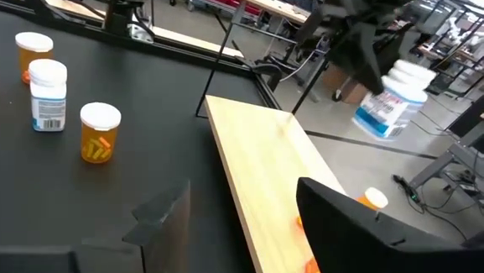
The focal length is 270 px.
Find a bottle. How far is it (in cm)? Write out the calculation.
Location: (46, 69)
Edge pixels: (47, 59), (47, 131)
Size in the image = 131 - 59 = 72 px
Real size: about 9.0 cm
Depth = focal length * real size / size in the image = 270 * 9.0 / 72 = 33.8 cm
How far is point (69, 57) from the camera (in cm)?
49.8
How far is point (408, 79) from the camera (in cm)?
28.6
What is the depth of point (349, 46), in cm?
31.9
